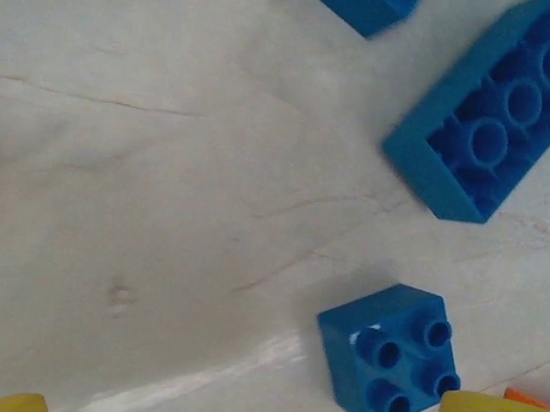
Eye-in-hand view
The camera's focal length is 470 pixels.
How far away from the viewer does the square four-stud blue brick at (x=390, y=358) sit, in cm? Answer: That's 12.7 centimeters.
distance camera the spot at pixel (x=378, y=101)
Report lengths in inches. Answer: That's 5.8 inches.
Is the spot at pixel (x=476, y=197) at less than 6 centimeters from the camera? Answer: no
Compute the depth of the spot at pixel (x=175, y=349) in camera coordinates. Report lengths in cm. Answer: I'd estimate 12.7 centimeters.
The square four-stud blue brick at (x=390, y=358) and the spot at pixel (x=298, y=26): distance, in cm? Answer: Looks like 9.5 centimeters.
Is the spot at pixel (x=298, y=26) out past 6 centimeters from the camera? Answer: yes
